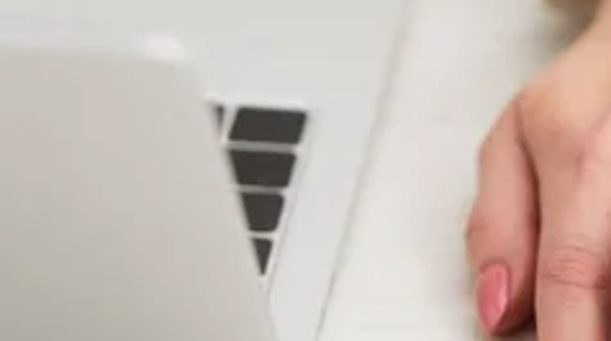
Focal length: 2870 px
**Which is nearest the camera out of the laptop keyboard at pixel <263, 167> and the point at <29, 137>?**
The point at <29, 137>.

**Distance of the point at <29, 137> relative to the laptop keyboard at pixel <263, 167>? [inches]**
6.5 in.

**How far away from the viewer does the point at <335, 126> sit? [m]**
0.777 m.

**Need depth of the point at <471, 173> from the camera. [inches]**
30.7 in.

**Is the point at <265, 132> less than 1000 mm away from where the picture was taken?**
Yep.

